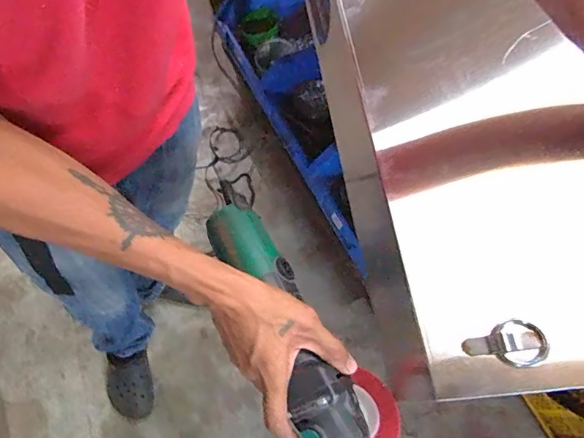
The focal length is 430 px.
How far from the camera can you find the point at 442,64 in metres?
0.452

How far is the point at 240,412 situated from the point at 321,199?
1.866 feet

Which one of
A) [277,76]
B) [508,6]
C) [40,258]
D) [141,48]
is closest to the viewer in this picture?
[141,48]

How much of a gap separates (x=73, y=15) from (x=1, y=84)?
82mm

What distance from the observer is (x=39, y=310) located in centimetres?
109.2

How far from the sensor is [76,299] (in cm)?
63.8

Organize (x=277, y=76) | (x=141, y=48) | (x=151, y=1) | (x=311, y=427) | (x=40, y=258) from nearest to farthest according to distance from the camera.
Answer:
1. (x=151, y=1)
2. (x=141, y=48)
3. (x=311, y=427)
4. (x=40, y=258)
5. (x=277, y=76)

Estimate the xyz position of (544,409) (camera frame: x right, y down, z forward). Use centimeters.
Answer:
(59.0, 45.6, 110.7)

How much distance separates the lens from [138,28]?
310 millimetres

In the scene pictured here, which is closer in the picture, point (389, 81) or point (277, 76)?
point (389, 81)

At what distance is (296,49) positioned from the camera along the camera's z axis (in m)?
1.277

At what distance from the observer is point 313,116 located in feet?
4.100

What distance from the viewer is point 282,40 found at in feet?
4.189

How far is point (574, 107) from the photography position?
39.6cm

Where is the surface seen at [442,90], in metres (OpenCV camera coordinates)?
(0.137, -0.120, 0.441)

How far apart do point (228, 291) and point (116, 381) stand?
0.846 meters

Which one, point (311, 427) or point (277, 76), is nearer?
point (311, 427)

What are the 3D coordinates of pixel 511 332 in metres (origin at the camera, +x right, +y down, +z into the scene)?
(0.161, 0.086, 0.349)

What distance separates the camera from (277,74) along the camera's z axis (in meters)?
1.269

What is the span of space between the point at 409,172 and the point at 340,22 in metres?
0.205

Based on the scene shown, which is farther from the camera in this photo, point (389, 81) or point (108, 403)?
point (108, 403)

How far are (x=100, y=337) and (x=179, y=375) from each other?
24.3cm

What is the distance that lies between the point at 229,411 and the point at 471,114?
894mm
